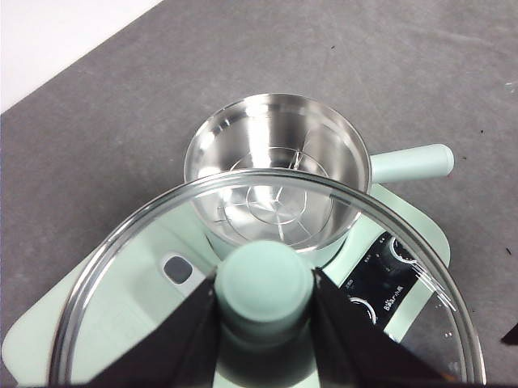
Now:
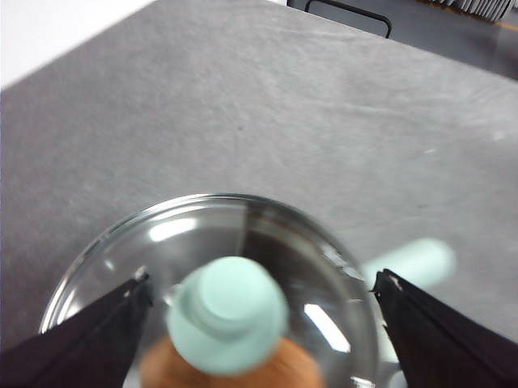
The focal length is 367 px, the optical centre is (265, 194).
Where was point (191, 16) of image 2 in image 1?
out of view
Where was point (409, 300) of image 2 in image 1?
on the gripper
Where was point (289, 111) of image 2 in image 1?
[381, 33]
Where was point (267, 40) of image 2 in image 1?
out of view
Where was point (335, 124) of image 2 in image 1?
[421, 49]
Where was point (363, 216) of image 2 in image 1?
[419, 132]
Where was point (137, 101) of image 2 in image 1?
[254, 18]
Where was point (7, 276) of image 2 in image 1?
[163, 136]
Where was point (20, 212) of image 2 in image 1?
[171, 96]
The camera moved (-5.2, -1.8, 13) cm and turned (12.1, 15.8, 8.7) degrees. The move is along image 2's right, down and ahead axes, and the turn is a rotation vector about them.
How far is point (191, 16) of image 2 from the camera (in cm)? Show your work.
Same point in image 1: out of view, so can't triangulate
Depth by eye ~ 65.1 cm
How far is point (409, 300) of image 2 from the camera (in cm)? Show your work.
Same point in image 1: it moves with the camera, so can't triangulate
Depth by eye ~ 9.7 cm
